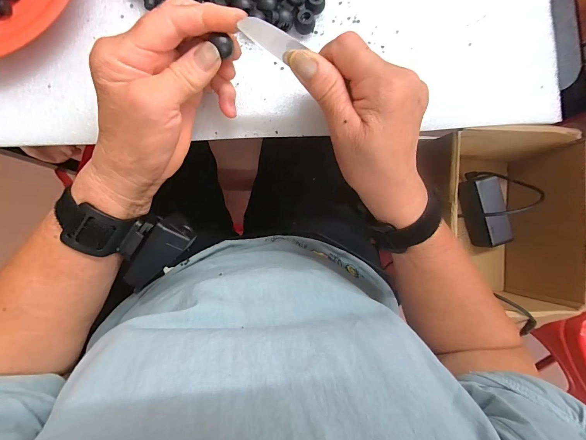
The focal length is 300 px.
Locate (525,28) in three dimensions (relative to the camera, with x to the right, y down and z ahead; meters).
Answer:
(0.213, -0.176, 0.276)

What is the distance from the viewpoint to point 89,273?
23.8 cm

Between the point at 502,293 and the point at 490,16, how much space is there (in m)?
0.527

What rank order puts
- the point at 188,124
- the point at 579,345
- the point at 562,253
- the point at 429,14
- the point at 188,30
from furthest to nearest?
1. the point at 579,345
2. the point at 562,253
3. the point at 429,14
4. the point at 188,124
5. the point at 188,30

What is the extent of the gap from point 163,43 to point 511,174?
65.5 centimetres

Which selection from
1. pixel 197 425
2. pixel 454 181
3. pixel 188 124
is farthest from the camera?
pixel 454 181

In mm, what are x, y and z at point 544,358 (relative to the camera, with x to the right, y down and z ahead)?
(603, 330, 720)

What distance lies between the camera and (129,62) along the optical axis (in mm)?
188

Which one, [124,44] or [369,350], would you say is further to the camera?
[369,350]

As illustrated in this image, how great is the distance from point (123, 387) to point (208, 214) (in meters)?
0.401

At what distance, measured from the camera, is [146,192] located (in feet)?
0.790

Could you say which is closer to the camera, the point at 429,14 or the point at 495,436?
the point at 495,436

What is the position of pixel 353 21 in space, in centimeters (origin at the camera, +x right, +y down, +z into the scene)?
(5.4, -17.7, 26.8)

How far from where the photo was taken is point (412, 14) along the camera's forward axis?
0.269m

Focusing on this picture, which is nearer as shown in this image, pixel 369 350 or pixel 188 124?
pixel 369 350

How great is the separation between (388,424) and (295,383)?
61 millimetres

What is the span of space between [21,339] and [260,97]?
267mm

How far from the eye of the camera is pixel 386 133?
20.1 cm

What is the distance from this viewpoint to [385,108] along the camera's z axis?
0.193 metres

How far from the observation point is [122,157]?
20.5 cm

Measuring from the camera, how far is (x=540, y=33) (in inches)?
10.89

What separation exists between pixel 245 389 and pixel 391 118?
0.654 feet

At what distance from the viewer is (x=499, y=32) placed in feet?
0.897
